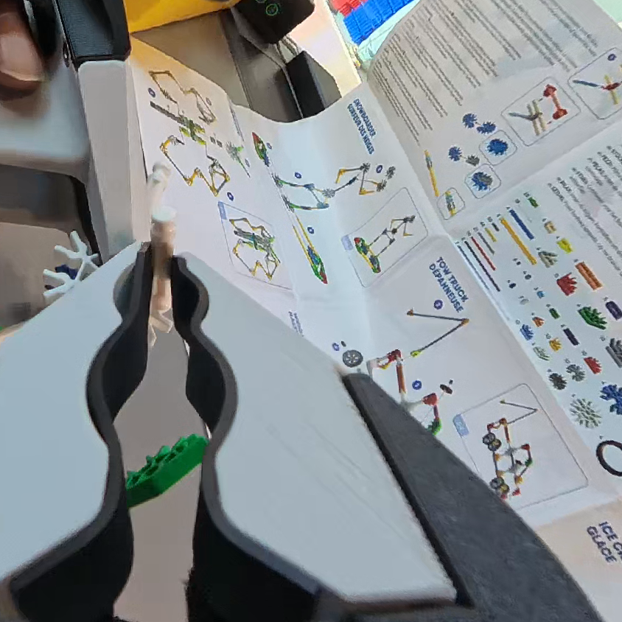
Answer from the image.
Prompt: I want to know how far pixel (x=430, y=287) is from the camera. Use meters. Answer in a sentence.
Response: The depth is 0.455 m.

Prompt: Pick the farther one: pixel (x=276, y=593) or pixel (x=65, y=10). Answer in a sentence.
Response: Pixel (x=65, y=10), it's more distant.

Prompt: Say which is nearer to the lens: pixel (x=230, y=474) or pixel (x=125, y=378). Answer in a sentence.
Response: Pretty sure it's pixel (x=230, y=474).

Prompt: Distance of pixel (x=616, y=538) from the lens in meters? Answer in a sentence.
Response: I'd estimate 0.376 m.

